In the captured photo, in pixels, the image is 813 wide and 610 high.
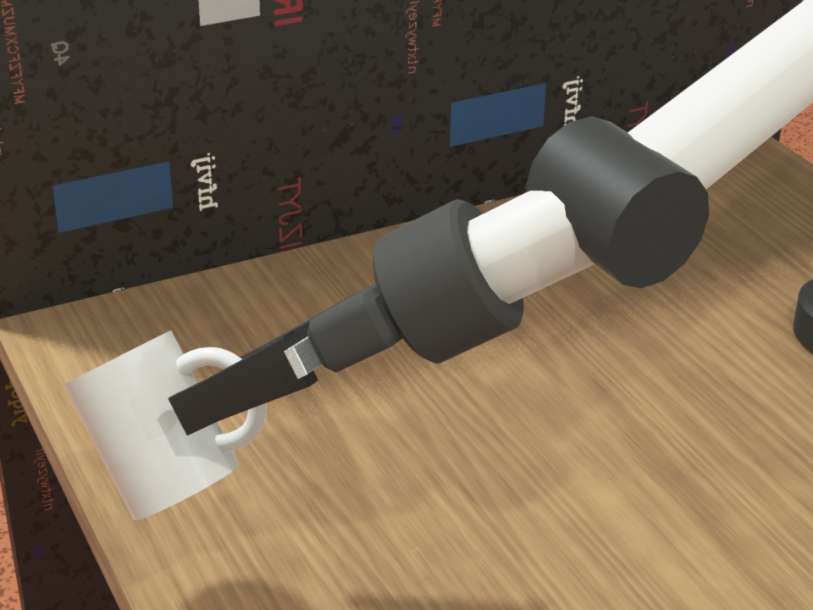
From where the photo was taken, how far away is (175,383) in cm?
82.8

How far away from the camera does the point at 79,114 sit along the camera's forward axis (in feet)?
3.57

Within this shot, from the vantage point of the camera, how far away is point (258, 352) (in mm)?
765

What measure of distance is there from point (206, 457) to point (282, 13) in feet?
1.36

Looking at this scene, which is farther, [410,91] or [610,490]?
[410,91]

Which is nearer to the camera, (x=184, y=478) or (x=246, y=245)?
(x=184, y=478)

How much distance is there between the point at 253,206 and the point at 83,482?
0.960 feet

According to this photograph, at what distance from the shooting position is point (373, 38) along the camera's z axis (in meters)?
1.17

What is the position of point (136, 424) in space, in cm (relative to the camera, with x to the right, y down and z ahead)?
(-14.2, 6.3, 81.7)

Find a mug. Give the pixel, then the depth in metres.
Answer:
(152, 427), 0.818 metres

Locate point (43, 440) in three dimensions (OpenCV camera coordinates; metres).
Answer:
(-0.246, 0.092, 1.049)

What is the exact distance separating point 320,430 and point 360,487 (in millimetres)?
65

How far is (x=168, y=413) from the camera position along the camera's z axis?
821 mm

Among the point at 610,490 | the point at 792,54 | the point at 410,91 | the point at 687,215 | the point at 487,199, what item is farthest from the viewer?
the point at 487,199

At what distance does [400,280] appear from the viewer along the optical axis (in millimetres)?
755

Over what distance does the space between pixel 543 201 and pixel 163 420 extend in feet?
0.78

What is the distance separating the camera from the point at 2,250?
1114mm

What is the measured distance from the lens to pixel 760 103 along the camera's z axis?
78.0cm
